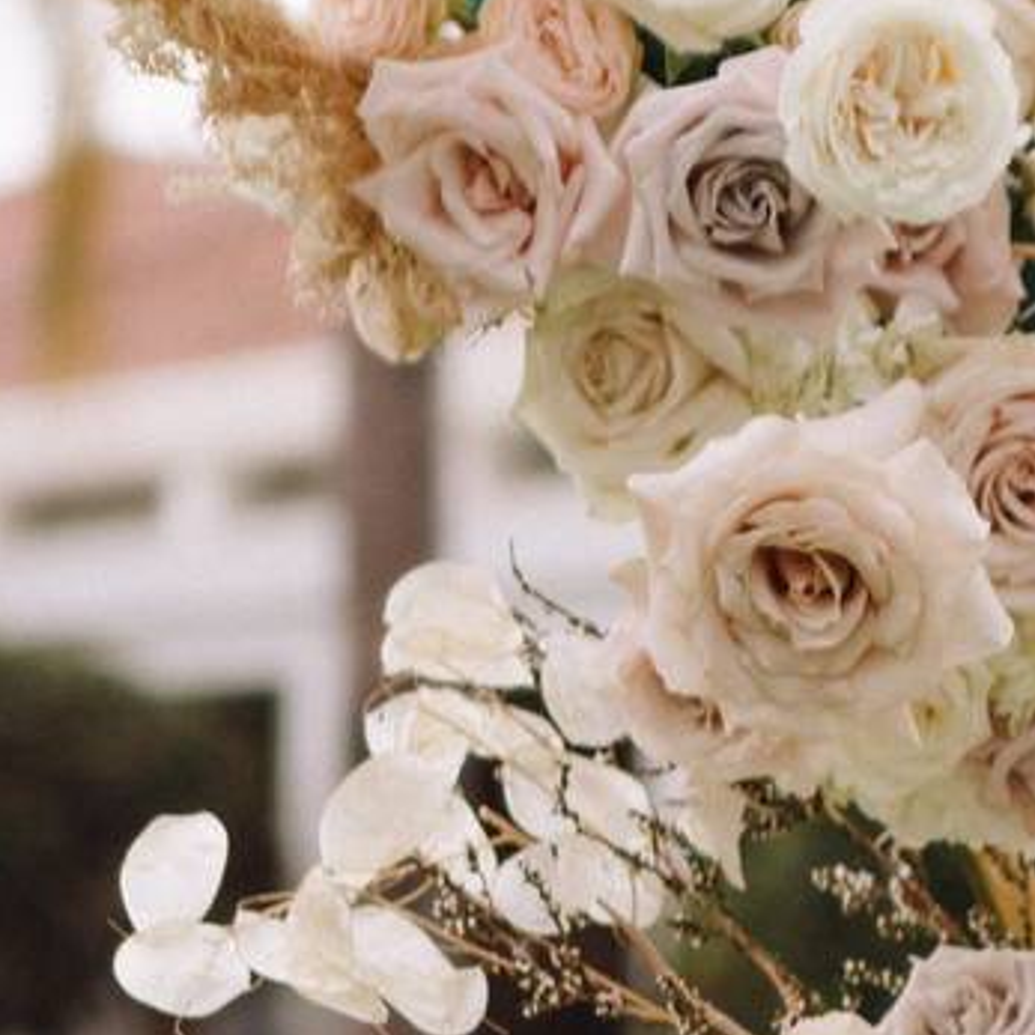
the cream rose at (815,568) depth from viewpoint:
4.5 ft
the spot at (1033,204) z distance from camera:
4.8 ft
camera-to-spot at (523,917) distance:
5.1 ft
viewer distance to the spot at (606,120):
4.7 ft
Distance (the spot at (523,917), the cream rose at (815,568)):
0.7 ft
